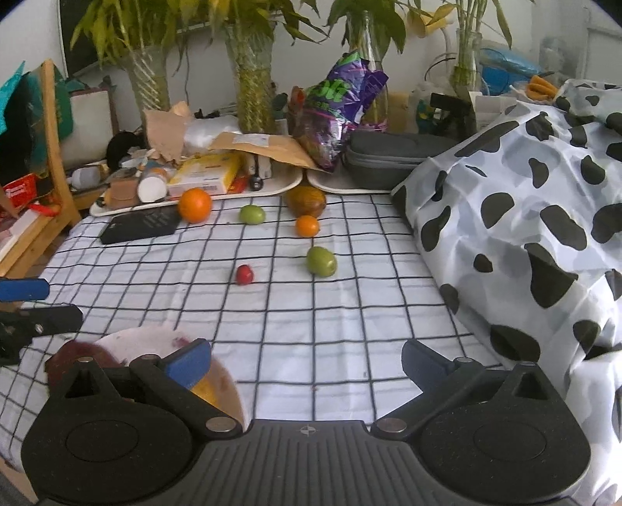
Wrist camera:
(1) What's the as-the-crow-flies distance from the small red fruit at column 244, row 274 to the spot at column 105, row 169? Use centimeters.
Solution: Looks like 87.8 cm.
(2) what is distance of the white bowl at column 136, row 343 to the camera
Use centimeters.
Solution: The white bowl at column 136, row 343 sits about 22.9 cm away.
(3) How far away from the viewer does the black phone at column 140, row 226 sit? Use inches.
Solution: About 15.9 in from the camera.
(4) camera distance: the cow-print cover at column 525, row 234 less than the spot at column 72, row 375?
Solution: No
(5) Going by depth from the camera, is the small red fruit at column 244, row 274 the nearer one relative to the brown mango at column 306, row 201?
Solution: Yes
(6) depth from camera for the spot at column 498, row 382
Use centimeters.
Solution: 6.9 cm, roughly.
